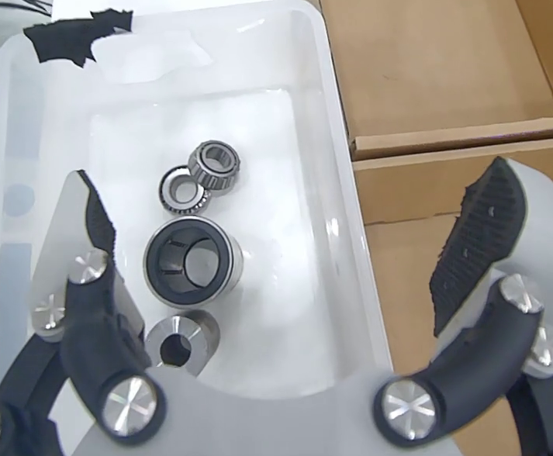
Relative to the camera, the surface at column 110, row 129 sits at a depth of 29.4 centimetres.
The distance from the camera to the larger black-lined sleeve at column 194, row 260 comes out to 23.1 centimetres.
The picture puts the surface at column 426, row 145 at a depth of 21.8 centimetres.
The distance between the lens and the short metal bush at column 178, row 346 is 23.0 centimetres.
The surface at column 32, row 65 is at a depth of 22.0 centimetres.
